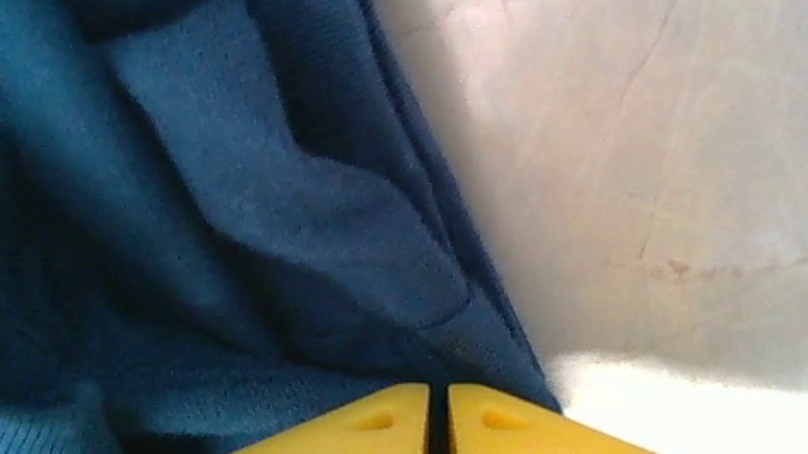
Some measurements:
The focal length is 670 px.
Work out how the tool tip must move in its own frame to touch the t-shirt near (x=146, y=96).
3.9 cm to the left, 4.2 cm up, 1.6 cm forward.

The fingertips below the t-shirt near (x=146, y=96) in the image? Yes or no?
Yes.

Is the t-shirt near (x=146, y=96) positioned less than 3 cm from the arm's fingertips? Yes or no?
No.

